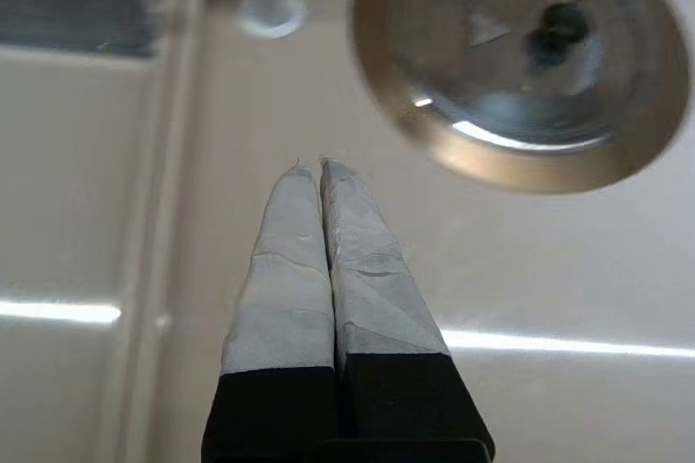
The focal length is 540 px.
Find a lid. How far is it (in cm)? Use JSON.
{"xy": [507, 89], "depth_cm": 46.3}
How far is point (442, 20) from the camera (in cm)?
48.8
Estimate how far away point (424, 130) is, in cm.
44.7
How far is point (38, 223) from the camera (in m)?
0.40
